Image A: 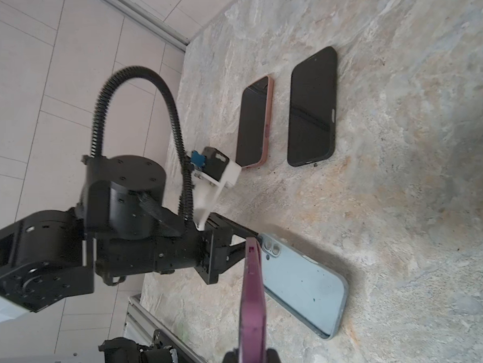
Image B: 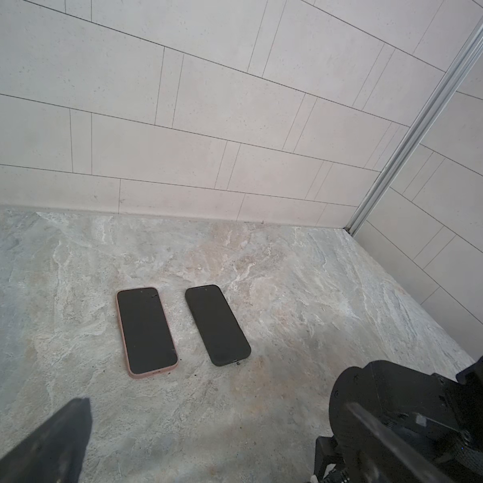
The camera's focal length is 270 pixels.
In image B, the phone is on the left.
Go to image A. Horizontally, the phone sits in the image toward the right.
